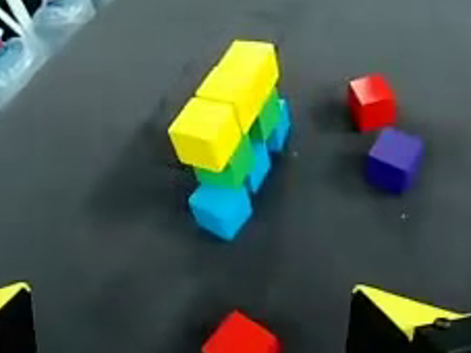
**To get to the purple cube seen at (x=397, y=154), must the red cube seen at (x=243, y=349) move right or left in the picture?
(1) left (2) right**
2

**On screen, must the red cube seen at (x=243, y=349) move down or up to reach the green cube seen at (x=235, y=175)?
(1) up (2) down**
1

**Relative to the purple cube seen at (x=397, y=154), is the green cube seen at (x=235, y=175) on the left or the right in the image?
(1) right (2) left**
2

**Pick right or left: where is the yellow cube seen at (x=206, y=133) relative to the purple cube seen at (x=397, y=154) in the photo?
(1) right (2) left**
2

